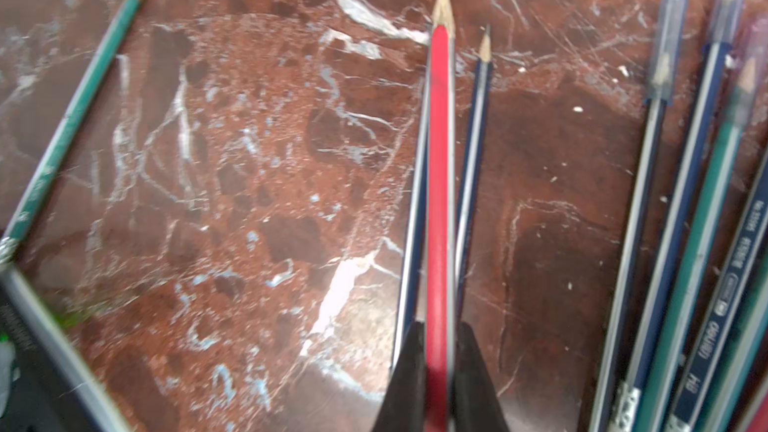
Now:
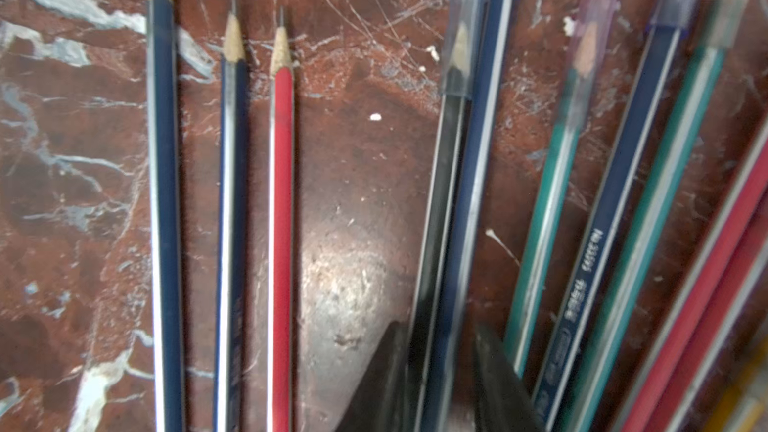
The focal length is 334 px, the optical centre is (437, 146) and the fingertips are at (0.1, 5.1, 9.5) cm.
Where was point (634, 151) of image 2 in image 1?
out of view
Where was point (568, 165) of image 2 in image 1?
[733, 154]
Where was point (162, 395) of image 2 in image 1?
[405, 285]
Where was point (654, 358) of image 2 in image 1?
out of view
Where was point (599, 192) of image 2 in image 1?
[757, 178]
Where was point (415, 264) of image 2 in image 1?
[602, 215]
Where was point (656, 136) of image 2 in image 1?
out of view
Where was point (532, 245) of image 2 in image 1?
[704, 207]
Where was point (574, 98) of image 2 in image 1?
[740, 105]
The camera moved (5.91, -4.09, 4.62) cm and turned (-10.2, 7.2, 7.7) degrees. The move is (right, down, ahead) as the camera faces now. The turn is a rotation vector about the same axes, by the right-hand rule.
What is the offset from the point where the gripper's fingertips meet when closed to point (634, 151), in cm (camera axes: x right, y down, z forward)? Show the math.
Match in image 1: out of view, so can't triangulate
Depth ≈ 9.1 cm
Right of the camera = (x - centre x) * depth / focal length = (634 - 437) * 9.1 / 334 = 5.4 cm
Down from the camera = (y - centre y) * depth / focal length = (151 - 146) * 9.1 / 334 = 0.1 cm
Offset = (right, down, depth) - fingertips = (5.4, 0.1, 9.1) - (0.1, 5.1, 9.5) = (5.3, -5.0, -0.4) cm
Would closing now pinch that exact spot? no
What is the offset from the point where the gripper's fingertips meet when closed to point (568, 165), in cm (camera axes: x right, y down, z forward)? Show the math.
Match in image 1: (733, 154)
Lens distortion: small
With the camera's turn undone = (733, 154) rotated by (10.2, -7.2, -7.7) degrees = (665, 62)
Parallax in y = 62 - 165 = -103 px
Pixels from centre = 62 - 146 = -84 px
Depth = (focal length * move down - pixels from centre * move ahead) / parallax = (334 * (-4.09) - (-84) * 4.62) / (-103) = (-1366.06 - (-388.08)) / (-103) = -977.98 / (-103) = 9.5 cm
Right of the camera = (x - centre x) * depth / focal length = (568 - 437) * 9.5 / 334 = 3.7 cm
Down from the camera = (y - centre y) * depth / focal length = (165 - 146) * 9.5 / 334 = 0.5 cm
Offset = (right, down, depth) - fingertips = (3.7, 0.5, 9.5) - (0.1, 5.1, 9.5) = (3.6, -4.6, 0.0) cm
Would closing now pinch that exact spot? no
